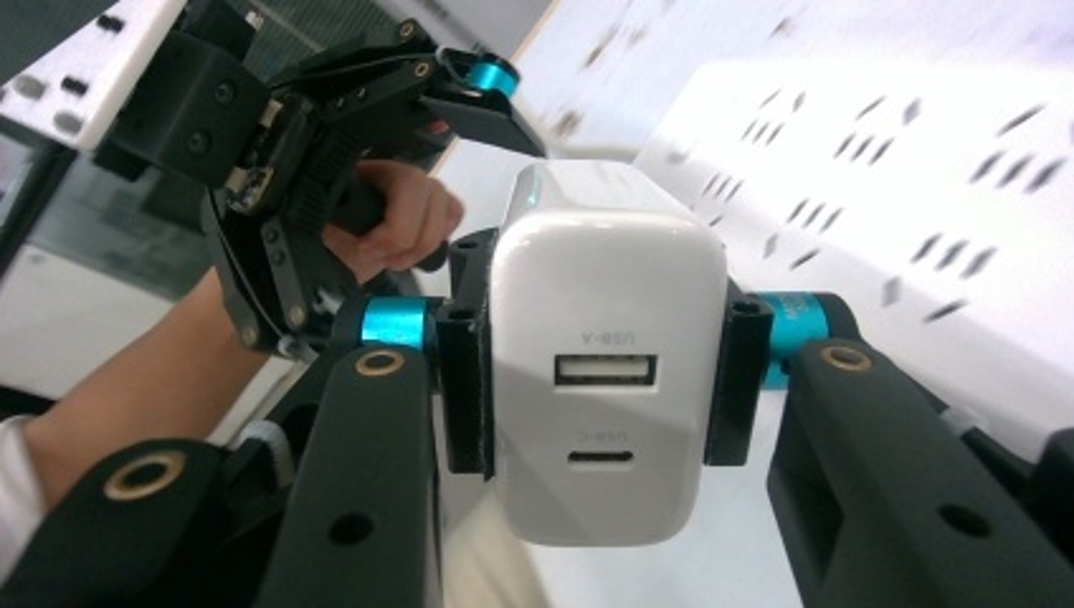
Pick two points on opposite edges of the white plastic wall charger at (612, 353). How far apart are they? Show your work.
Physical size ≈ 3.4 cm
Opposite edges: (492, 353), (715, 353)
Apparent size = 715 − 492 = 223 px
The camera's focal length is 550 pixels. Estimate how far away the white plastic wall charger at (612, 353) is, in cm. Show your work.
Depth = focal length × physical size / apparent size = 550 × 3.4 / 223 = 8.4 cm
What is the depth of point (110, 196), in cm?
240.4
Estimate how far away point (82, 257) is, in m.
2.459
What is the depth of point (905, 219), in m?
0.150
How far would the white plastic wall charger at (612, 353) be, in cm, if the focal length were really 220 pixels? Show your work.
Depth = focal length × physical size / apparent size = 220 × 3.4 / 223 = 3.4 cm
